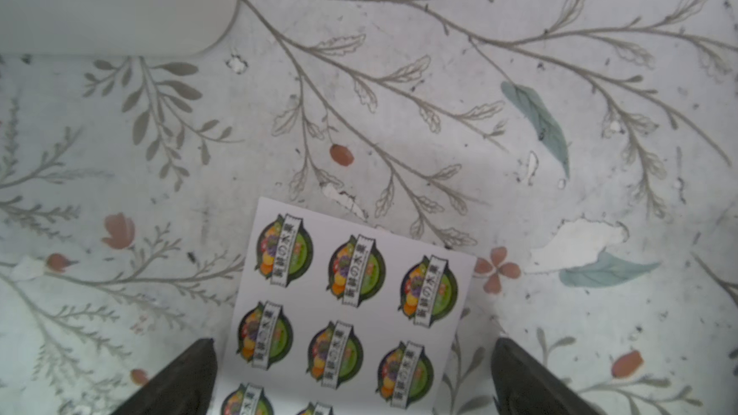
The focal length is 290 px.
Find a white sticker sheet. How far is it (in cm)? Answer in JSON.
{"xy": [350, 301], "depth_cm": 9.5}
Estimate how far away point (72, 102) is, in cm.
9.2
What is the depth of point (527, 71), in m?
0.088
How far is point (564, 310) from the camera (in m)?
0.093
